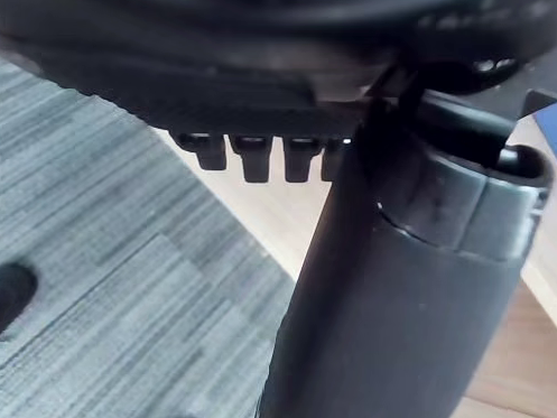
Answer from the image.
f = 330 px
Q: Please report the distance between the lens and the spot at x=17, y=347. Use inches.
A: about 19.5 in
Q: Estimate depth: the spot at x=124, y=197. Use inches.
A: about 23.4 in
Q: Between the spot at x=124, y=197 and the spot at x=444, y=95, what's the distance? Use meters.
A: about 0.615 m
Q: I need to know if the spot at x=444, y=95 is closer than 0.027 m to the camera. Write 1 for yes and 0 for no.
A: 0
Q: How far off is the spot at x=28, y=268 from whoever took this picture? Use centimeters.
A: about 52.2 cm
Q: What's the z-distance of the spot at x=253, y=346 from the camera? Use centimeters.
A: about 62.1 cm
